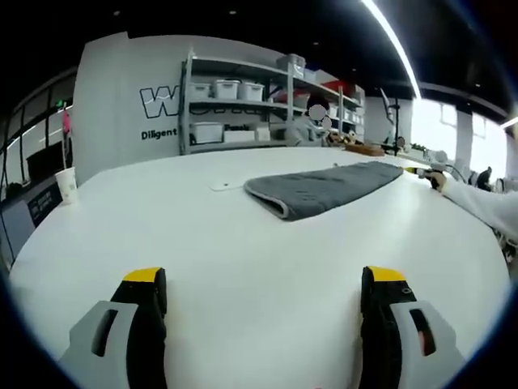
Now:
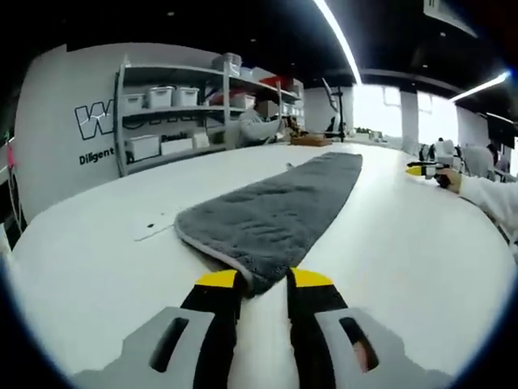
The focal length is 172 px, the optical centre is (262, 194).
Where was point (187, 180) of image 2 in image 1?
[252, 163]
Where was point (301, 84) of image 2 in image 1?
[363, 91]
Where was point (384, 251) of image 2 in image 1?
[379, 223]
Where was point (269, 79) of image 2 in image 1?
[331, 83]
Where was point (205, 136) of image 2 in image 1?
[267, 131]
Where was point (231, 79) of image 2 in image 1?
[295, 80]
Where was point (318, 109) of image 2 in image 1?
[378, 119]
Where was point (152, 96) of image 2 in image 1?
[219, 88]
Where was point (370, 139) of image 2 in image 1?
[423, 157]
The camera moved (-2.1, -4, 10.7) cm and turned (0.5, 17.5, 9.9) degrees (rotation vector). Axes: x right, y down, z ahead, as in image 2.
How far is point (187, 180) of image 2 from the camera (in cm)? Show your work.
Match in image 1: (252, 163)
Lens distortion: too large to triangulate
Depth ~ 42.1 cm
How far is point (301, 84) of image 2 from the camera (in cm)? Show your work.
Match in image 1: (363, 91)
Lens distortion: too large to triangulate
Depth ~ 485.5 cm
